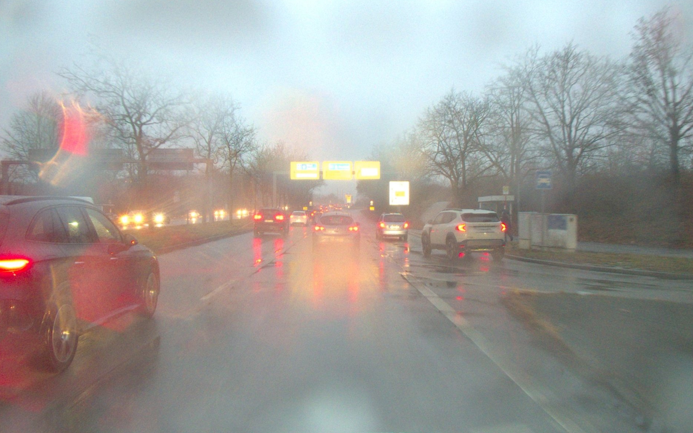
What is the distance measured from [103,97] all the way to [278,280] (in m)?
44.5

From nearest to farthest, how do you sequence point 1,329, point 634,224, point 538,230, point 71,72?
point 1,329 → point 538,230 → point 634,224 → point 71,72

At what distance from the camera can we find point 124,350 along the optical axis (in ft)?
21.5

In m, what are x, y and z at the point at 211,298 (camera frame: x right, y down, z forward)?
(-2.36, 1.36, 10.43)

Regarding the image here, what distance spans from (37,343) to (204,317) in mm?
3744

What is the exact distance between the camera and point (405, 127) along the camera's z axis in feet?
237

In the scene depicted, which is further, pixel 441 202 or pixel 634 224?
pixel 441 202

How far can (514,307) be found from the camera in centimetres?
956

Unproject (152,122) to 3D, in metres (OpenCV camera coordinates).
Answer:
(-11.17, -5.16, 34.39)

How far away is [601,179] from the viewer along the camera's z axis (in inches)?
1239

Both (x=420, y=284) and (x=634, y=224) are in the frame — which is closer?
(x=634, y=224)

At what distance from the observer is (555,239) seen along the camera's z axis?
20.5 meters

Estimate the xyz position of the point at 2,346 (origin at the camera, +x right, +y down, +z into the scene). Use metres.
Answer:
(-2.60, 0.94, 4.51)

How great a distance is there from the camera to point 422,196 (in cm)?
7285

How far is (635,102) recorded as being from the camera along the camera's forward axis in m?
24.8

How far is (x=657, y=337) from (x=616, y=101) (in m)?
20.9

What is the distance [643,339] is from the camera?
23.3 ft

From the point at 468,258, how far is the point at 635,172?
48.9 feet

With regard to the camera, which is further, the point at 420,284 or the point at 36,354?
the point at 420,284

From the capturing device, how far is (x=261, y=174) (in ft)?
237

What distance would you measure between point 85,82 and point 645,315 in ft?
108

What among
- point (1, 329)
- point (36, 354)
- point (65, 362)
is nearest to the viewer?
point (1, 329)

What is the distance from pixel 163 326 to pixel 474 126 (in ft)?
138
